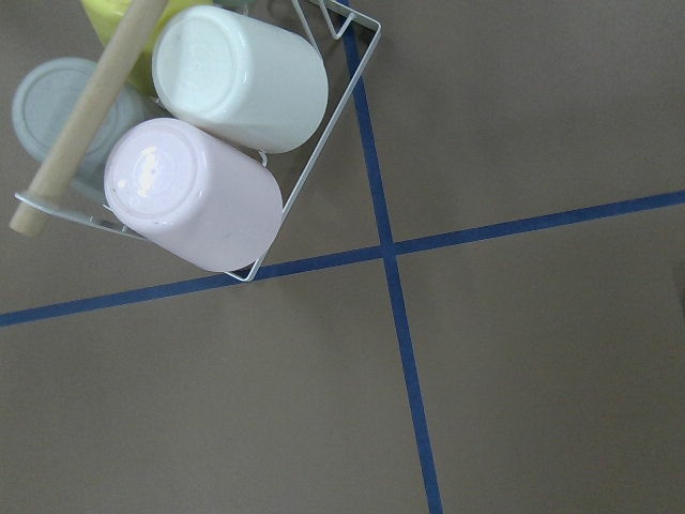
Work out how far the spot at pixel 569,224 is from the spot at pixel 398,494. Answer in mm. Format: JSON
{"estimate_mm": 242}
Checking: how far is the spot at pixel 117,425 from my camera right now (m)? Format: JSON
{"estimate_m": 0.392}
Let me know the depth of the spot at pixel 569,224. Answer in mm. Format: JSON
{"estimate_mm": 380}
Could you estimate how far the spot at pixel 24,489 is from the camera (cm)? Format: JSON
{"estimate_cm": 39.4}
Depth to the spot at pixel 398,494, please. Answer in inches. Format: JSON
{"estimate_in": 14.8}
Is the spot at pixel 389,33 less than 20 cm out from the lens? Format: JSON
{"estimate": false}
